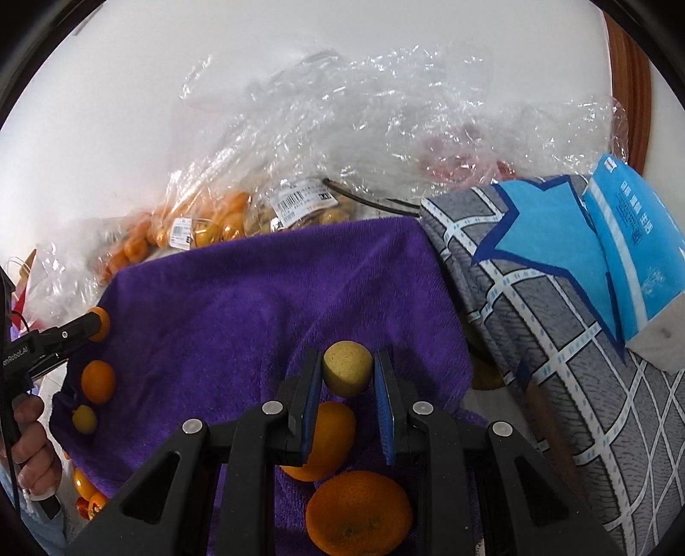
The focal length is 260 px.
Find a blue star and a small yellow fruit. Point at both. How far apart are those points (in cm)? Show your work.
Blue star: at (546, 230), depth ≈ 12.9 cm
Small yellow fruit: at (348, 362), depth ≈ 10.9 cm
Gap in the image plane ≈ 14.2 cm
Depth gap = 12.9 - 10.9 = 2.0 cm
Distance = sqrt(gap in the image plane^2 + depth gap^2) = sqrt(14.2^2 + 2.0^2) = 14.3 cm
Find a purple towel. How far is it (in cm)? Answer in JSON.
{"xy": [210, 327], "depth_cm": 18.2}
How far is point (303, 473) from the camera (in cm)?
8.8
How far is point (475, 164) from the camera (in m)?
0.202
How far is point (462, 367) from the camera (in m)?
0.097
